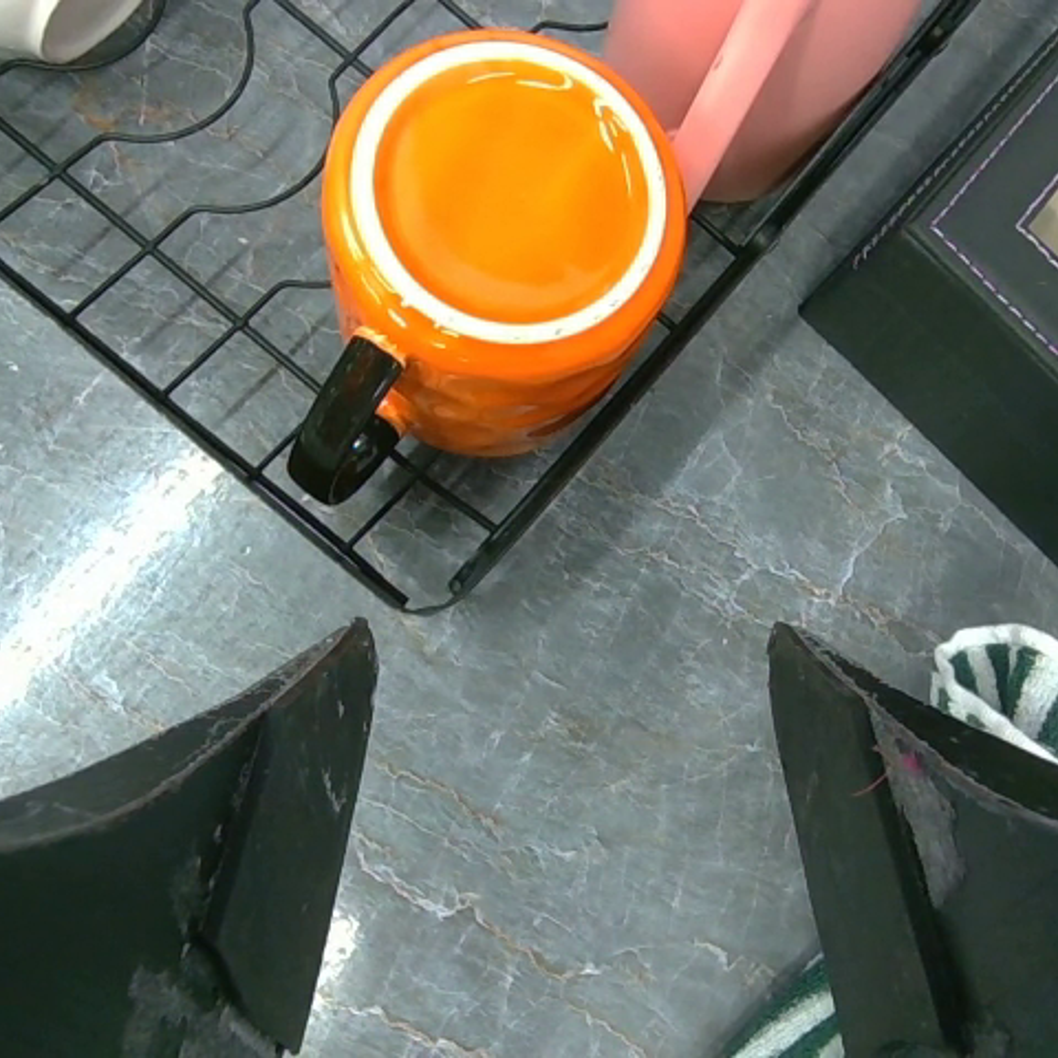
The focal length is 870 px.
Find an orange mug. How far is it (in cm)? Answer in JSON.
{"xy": [505, 210], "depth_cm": 19.3}
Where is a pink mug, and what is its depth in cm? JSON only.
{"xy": [746, 78], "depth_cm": 20.9}
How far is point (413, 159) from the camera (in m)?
0.188
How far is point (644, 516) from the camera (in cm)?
30.1
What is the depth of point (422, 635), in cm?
28.5
